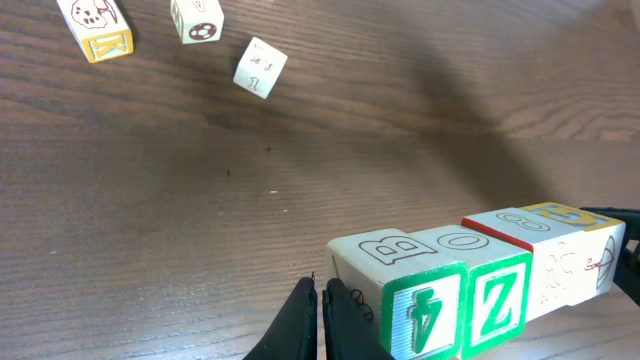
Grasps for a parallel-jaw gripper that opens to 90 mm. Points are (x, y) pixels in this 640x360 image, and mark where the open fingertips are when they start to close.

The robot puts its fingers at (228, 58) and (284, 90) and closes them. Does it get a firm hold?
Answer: Yes

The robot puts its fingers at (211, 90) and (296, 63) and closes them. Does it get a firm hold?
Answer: Yes

